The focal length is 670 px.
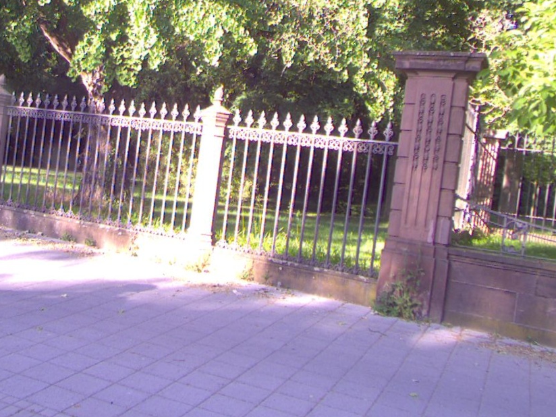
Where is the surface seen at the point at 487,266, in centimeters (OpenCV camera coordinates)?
(205, 56, 740)

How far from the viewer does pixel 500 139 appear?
14.8 meters

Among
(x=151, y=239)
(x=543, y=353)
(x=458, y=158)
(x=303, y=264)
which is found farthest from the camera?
(x=151, y=239)

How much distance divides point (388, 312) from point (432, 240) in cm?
86

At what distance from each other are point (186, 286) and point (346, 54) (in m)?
4.88

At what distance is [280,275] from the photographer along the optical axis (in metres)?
8.11

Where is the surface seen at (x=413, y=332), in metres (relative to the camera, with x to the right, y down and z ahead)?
(1.26, 1.15, 6.96)

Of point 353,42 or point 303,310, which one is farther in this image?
point 353,42

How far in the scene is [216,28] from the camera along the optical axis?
901 cm

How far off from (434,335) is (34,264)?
171 inches

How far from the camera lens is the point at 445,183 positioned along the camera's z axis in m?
7.46

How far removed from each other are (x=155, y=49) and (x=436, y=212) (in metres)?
3.99

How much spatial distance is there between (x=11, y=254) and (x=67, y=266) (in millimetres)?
793

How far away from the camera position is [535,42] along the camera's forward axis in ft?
22.6

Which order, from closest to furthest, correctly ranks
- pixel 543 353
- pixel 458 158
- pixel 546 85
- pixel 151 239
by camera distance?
1. pixel 546 85
2. pixel 543 353
3. pixel 458 158
4. pixel 151 239

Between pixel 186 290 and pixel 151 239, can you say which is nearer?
pixel 186 290

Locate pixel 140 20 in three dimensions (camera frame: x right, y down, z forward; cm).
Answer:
(-169, -224, 803)

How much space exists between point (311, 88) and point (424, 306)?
17.1 metres

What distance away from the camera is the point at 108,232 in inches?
350

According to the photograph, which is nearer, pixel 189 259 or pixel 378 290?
pixel 378 290

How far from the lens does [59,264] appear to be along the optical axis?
25.1 feet

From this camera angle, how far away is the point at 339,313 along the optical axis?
7.28 metres

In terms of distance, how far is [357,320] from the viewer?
278 inches
